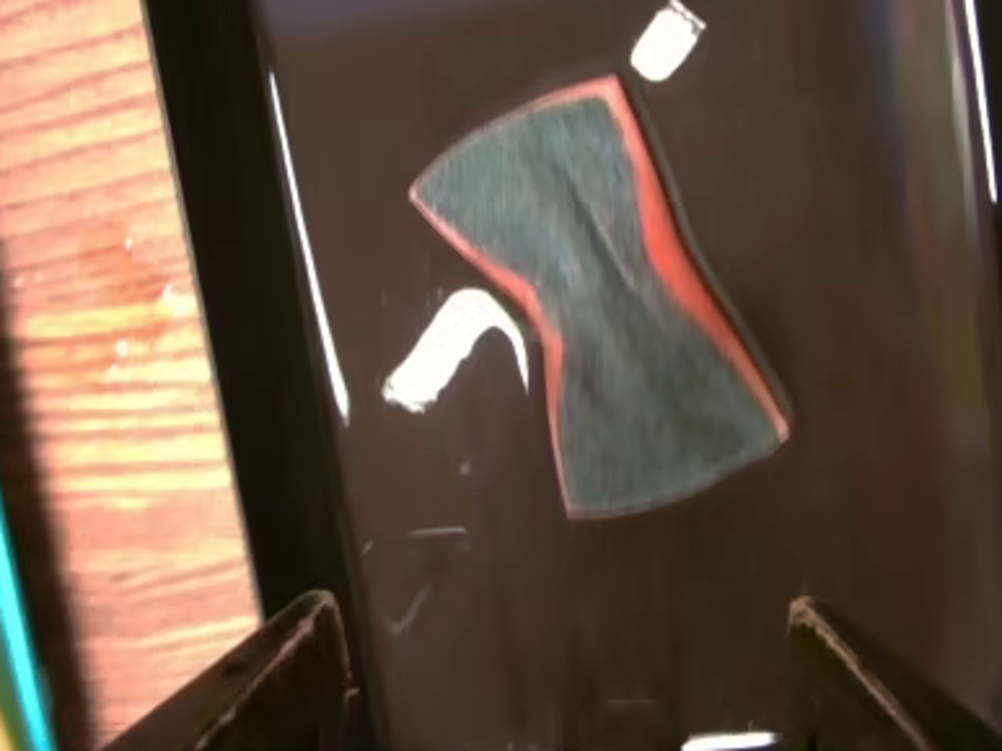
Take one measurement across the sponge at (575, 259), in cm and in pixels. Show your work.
True size: about 8.9 cm
Edges: (505, 116), (691, 492)
Size in the image = sqrt((691 - 505)^2 + (492 - 116)^2) = 419 px
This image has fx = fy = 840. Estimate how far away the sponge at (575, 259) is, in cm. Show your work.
Distance = focal length * true size / size in the image = 840 * 8.9 / 419 = 17.8 cm
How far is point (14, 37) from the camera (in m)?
0.21
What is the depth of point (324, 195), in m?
0.21
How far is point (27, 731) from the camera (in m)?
0.22
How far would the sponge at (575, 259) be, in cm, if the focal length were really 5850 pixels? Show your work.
Distance = focal length * true size / size in the image = 5850 * 8.9 / 419 = 124.3 cm
